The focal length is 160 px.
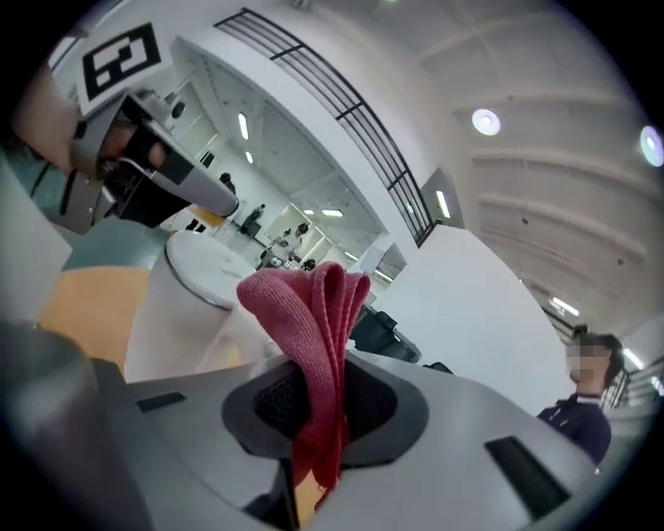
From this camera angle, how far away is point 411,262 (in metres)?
3.332

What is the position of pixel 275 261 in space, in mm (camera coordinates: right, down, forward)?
(-858, -171, 2499)

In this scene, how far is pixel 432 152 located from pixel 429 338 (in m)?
4.103

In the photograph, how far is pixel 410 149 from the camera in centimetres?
267.6

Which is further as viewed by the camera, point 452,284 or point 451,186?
point 451,186

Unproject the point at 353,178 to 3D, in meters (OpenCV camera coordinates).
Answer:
(0.406, -1.501, 2.290)

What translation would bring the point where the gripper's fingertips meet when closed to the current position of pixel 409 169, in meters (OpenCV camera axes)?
(1.665, -2.152, 2.559)

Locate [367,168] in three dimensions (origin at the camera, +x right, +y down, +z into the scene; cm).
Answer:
(65.7, -171.5, 228.1)

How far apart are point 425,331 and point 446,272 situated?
1.225 metres

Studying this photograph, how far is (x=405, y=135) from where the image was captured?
2513 millimetres

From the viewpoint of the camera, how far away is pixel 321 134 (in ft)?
6.089

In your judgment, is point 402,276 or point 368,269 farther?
point 402,276

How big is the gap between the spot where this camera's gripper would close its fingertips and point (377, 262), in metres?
2.261

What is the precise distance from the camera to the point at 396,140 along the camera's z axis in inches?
98.58

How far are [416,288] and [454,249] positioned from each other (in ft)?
3.897

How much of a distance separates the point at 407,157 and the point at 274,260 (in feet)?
11.308

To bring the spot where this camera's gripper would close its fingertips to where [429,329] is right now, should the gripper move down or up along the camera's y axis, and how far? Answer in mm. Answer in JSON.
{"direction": "down", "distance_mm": 900}

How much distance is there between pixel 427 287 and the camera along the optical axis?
272.6 cm

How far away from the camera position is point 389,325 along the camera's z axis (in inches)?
79.04

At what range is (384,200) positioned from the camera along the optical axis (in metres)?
2.617

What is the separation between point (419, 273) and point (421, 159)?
2644mm

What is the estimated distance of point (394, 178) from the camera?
8.925 feet

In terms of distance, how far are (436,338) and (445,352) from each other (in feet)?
0.867
